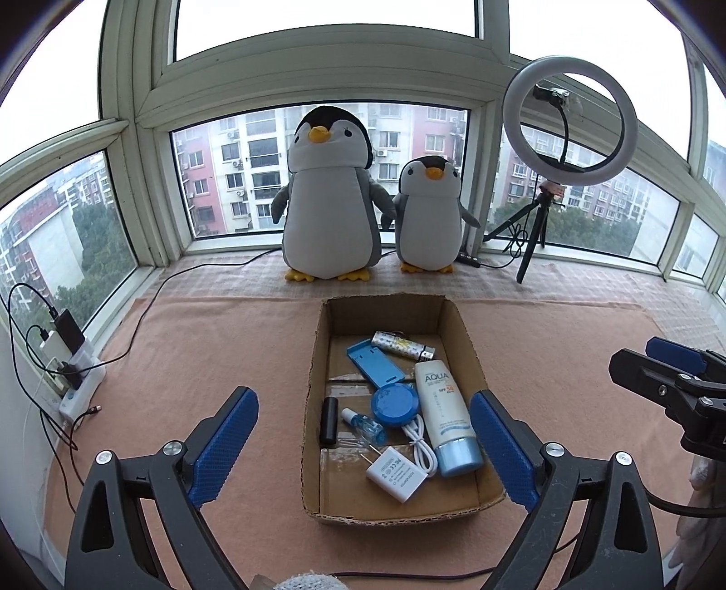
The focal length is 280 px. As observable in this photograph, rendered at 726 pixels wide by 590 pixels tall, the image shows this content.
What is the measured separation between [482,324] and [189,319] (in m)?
0.48

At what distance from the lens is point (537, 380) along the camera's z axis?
325 mm

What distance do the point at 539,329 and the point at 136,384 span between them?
0.65 metres

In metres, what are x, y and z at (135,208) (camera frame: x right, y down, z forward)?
(-0.510, -0.223, 0.439)

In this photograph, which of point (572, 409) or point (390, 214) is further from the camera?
point (390, 214)

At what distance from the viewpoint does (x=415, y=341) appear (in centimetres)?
37.9

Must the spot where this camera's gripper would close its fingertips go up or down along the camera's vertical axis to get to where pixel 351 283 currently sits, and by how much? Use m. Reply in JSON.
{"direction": "up", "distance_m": 0.080}

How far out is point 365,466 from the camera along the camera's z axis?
9.74 inches

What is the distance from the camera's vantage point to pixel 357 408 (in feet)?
0.99

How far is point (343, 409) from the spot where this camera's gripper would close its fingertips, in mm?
188

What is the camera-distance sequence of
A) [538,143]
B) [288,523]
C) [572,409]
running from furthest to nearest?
[538,143], [572,409], [288,523]

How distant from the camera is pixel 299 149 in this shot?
1.252 ft

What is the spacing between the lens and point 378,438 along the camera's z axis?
0.25 metres

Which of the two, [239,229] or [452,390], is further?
[239,229]

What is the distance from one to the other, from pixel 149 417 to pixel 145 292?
33.1cm

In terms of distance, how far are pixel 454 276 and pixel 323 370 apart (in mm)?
324

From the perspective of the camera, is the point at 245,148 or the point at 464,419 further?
the point at 245,148

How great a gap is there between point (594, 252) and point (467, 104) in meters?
0.58

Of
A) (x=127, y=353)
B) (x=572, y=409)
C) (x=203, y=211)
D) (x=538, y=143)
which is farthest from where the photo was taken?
(x=203, y=211)

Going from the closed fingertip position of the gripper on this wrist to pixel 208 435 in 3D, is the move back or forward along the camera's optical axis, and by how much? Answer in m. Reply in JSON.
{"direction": "back", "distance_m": 0.057}

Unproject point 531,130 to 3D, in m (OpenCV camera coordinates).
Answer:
(0.353, -0.376, 0.422)

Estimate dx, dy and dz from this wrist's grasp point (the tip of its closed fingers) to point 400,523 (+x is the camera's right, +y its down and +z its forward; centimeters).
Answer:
(2.6, 12.0, 2.8)

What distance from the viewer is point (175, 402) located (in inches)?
11.51

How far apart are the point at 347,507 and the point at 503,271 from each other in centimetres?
52.0

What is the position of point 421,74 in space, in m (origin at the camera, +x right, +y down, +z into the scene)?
(0.095, -0.393, 0.338)

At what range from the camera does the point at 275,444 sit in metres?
0.27

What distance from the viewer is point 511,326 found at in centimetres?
40.8
